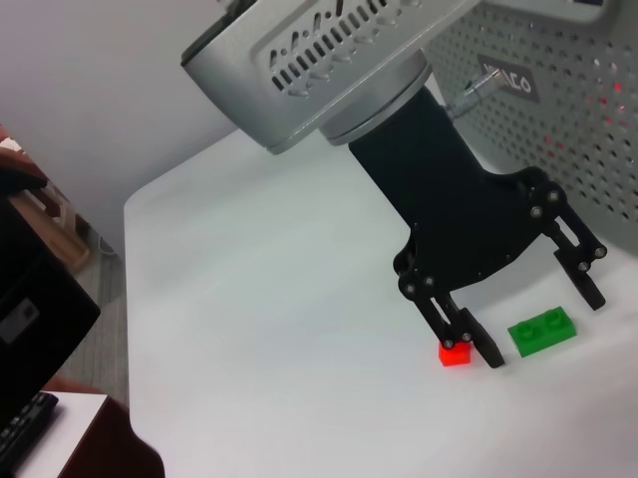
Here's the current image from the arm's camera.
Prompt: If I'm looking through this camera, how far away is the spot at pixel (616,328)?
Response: About 31.6 centimetres.

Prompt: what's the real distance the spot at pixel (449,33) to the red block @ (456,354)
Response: About 20.1 centimetres apart.

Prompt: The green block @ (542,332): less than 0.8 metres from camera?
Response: Yep

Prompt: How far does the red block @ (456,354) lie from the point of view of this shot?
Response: Maybe 34.0 centimetres.

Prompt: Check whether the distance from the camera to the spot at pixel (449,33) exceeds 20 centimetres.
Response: Yep

